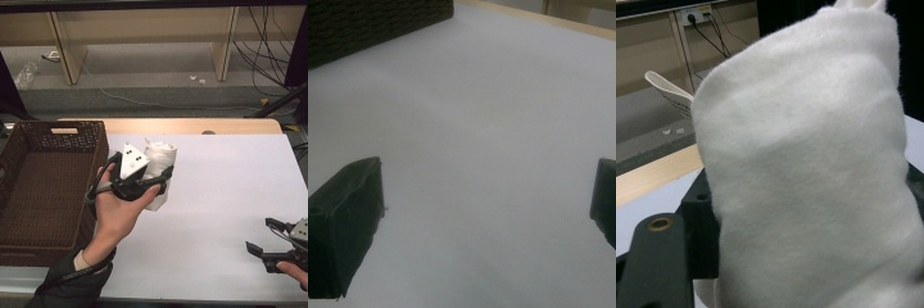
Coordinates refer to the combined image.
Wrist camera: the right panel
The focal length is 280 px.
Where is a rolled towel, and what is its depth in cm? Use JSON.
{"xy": [806, 173], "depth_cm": 5.9}
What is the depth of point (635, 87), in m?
1.556
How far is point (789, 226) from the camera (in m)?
0.061
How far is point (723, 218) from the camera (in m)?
0.066
